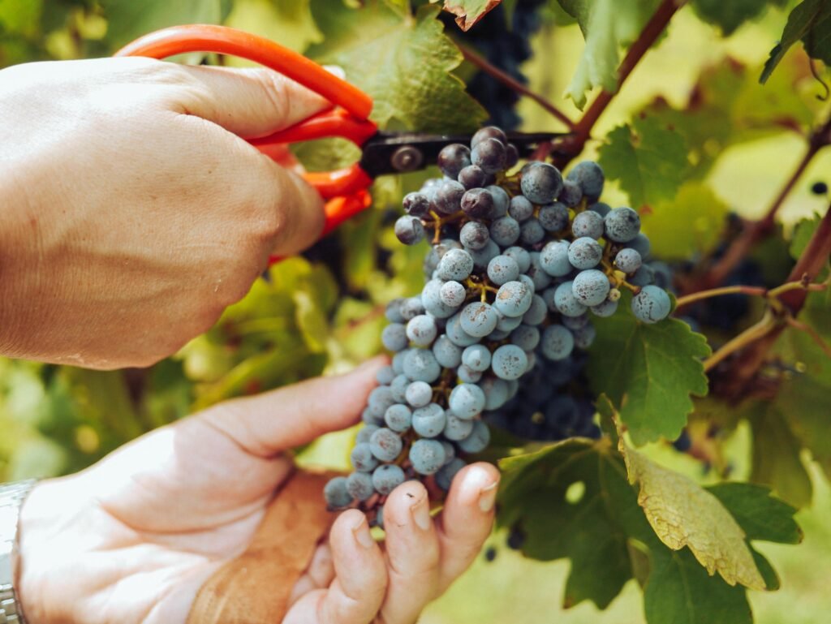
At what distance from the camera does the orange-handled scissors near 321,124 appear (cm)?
38.6 cm
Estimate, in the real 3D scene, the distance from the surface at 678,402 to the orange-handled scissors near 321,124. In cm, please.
17.1 cm
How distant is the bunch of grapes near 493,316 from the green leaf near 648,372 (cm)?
8.1 cm
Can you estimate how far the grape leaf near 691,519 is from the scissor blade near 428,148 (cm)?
16.7 cm
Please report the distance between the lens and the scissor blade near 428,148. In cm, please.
39.0 cm
